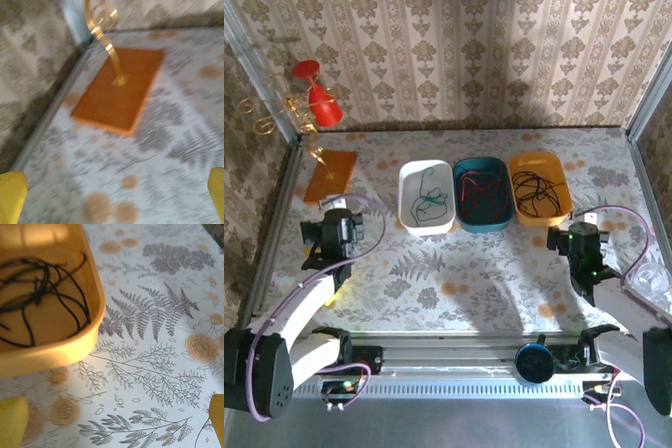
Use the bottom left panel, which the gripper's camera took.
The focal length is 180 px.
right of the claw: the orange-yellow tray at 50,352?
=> no
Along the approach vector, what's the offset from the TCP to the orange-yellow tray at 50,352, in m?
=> 0.065 m
